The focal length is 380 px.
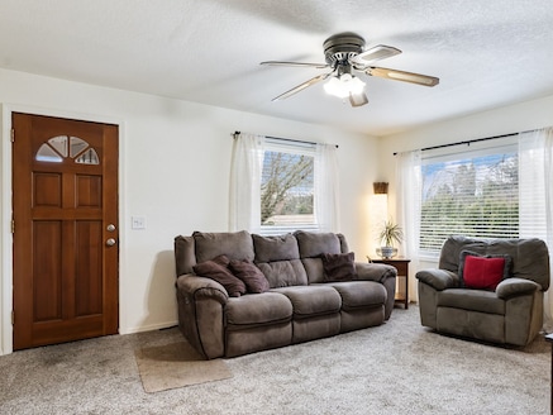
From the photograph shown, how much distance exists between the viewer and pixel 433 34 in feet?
8.60

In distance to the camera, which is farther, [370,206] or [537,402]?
[370,206]

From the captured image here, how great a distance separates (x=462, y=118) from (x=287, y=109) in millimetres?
2200

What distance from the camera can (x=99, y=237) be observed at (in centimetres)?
375

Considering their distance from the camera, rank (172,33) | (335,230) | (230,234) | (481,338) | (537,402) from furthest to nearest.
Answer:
(335,230)
(230,234)
(481,338)
(172,33)
(537,402)

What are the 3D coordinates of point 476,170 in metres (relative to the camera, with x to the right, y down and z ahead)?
(2.43, -0.45, 4.48)

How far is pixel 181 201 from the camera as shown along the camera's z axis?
4.18 metres

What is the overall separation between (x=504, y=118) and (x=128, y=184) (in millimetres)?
4190

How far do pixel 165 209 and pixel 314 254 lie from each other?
1786mm

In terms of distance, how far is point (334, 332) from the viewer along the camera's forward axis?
3.64 metres

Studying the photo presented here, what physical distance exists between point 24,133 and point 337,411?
344 centimetres

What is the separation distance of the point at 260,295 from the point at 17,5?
8.73ft

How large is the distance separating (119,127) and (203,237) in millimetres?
1390

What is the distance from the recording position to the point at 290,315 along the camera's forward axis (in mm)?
3348

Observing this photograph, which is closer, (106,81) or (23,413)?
(23,413)

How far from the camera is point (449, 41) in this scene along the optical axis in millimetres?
2699

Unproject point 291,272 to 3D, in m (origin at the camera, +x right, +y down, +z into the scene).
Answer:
(0.18, 0.74, 4.22)

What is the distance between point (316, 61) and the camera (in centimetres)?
312

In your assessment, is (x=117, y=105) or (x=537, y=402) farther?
(x=117, y=105)

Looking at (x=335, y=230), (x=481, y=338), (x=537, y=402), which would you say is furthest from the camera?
(x=335, y=230)

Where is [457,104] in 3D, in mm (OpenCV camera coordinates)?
(2027, -1149, 4151)

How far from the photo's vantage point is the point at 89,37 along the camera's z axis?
2773mm

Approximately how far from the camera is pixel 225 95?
3986mm
